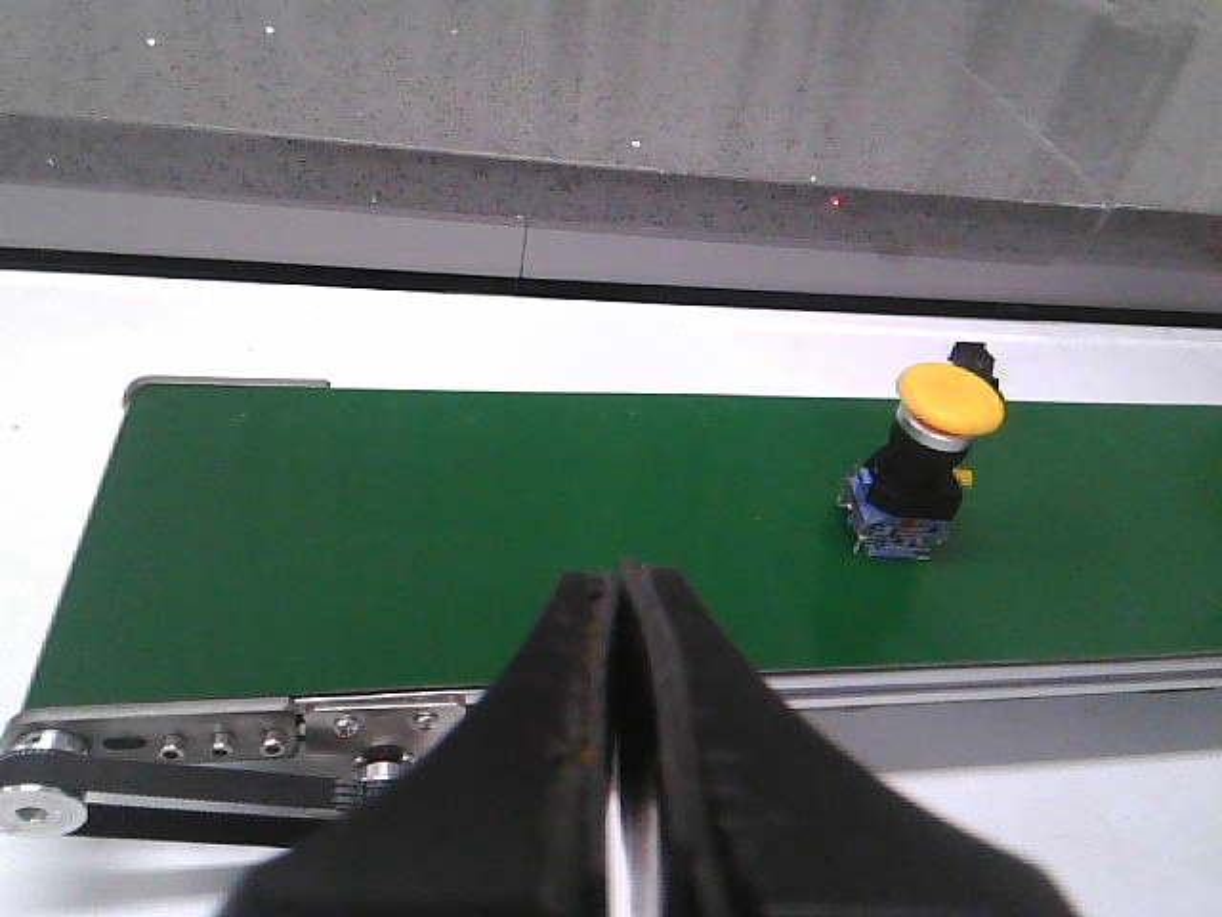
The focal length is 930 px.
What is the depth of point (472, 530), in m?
0.353
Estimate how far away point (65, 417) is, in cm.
46.0
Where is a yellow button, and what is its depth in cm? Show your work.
Pixel: (944, 396)
Edge pixels: (902, 375), (999, 424)
Apparent size = √((999 - 902)² + (424 - 375)²) = 109 px
Actual size ≈ 3.7 cm
Distance = focal length · actual size / apparent size = 930 · 3.7 / 109 = 31.6 cm
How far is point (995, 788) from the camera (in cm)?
37.9
